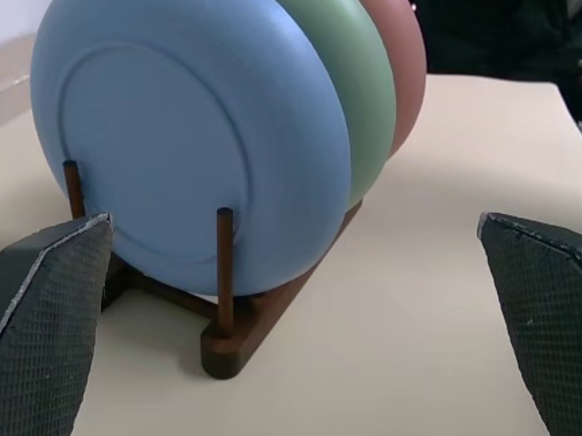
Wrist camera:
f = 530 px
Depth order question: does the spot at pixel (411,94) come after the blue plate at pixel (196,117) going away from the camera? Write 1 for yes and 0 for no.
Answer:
1
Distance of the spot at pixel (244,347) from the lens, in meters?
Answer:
Depth: 0.276 meters.
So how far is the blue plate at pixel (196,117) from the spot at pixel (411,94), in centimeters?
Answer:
Roughly 16.2 centimeters.
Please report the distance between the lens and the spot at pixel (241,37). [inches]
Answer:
8.0 inches.
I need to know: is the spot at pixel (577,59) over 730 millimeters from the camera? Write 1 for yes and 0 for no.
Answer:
1
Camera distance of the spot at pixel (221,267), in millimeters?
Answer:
255 millimeters, roughly.
